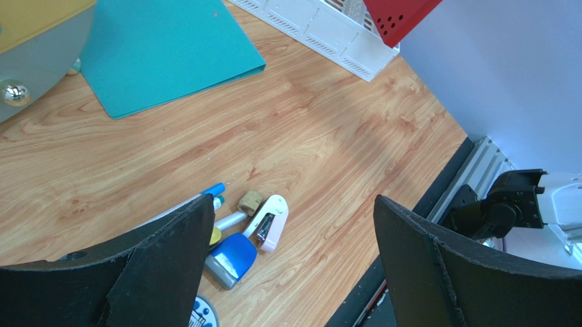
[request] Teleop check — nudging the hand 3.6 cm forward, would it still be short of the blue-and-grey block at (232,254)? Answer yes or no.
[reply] Yes.
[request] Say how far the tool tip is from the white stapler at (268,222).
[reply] 215 mm away.
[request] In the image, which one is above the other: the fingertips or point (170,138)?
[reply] In the image, point (170,138) is above the fingertips.
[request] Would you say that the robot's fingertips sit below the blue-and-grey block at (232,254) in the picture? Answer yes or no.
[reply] No.
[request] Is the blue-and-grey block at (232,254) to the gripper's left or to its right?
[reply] For the blue-and-grey block at (232,254), it's left.
